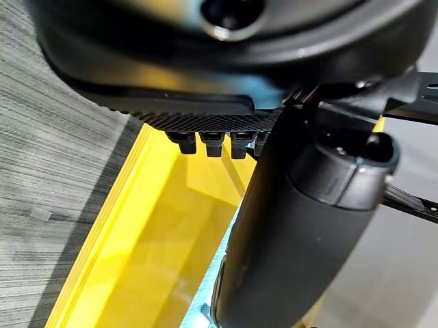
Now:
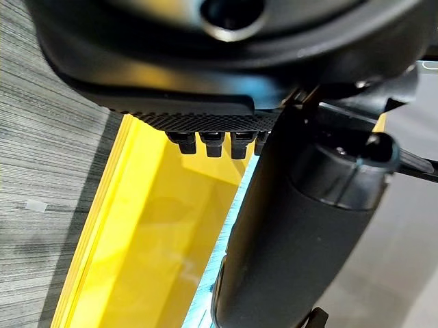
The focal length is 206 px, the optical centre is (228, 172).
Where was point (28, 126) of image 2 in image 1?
[45, 138]
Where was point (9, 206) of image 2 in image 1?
[15, 213]
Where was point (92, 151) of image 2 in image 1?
[101, 165]
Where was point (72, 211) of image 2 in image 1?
[75, 221]
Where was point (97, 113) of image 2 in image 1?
[111, 131]
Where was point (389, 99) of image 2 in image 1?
on the gripper
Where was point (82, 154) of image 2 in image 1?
[91, 168]
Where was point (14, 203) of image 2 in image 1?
[20, 211]
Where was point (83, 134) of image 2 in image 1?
[95, 149]
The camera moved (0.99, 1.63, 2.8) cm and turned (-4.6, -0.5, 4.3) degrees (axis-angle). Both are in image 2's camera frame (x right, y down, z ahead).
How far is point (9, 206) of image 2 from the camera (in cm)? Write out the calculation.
Match in image 1: (15, 213)
Lens distortion: small
Corrected for the turn = (15, 213) rotated by (4.6, 0.5, -4.3) degrees = (25, 211)
Parallax in x = 25 − 9 = 16 px
Pixels from centre = 25 − 228 = -203 px
Depth = (focal length × move right − pixels from centre × move ahead) ÷ parallax = (206 × 0.99 − (-203) × 2.8) ÷ 16 = (203.94 − (-568.4)) ÷ 16 = 772.34 ÷ 16 = 48.3 cm
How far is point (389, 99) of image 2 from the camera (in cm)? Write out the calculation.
Match in image 1: it moves with the camera, so can't triangulate
Estimated depth ≈ 5.4 cm
